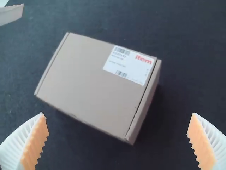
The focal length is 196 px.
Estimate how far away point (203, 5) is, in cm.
41.8
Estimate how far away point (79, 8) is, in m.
0.47
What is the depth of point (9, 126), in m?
0.39
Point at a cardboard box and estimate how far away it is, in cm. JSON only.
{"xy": [88, 92], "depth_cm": 28.7}
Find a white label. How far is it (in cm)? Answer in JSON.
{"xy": [129, 66], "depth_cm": 28.9}
